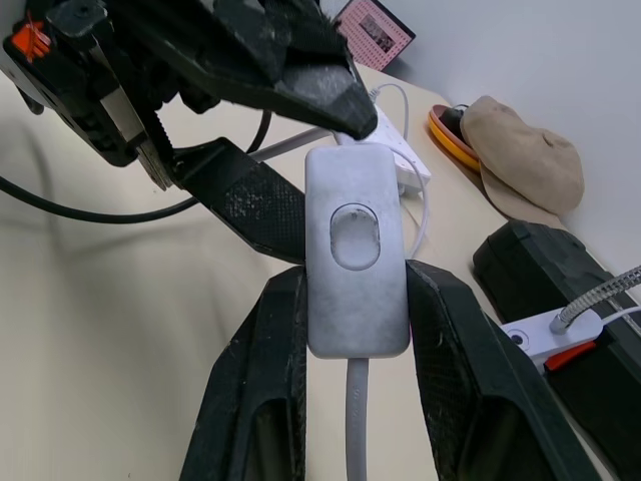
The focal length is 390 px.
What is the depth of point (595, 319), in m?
0.281
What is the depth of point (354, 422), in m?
0.091
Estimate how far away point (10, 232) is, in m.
0.192
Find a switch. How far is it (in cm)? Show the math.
Location: (352, 263)
Opposite edges: (352, 205), (356, 270)
Apparent span = √((356 − 352)² + (270 − 205)²) = 65 px
Real span ≈ 1.6 cm
Depth = focal length × real span / apparent span = 390 × 1.6 / 65 = 9.6 cm
